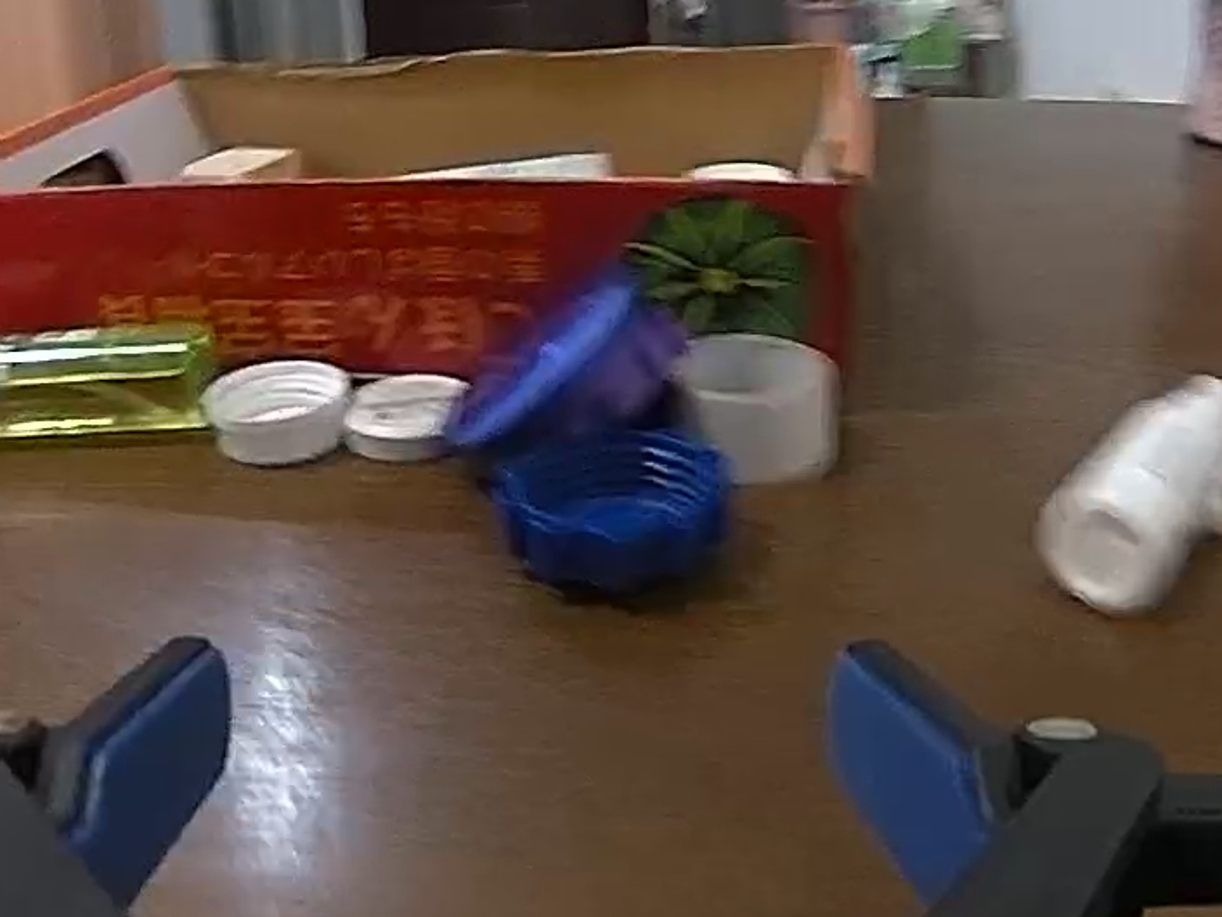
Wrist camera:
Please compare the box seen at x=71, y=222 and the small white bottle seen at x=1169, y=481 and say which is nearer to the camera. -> The small white bottle is in front.
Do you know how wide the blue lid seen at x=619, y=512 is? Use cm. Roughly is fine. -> That'd be about 5 centimetres.
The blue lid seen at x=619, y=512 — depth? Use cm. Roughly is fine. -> Close to 29 centimetres.
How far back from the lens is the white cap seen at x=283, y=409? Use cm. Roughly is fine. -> That's 37 centimetres.
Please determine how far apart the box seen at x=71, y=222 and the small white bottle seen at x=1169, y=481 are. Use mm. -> Around 329 millimetres.
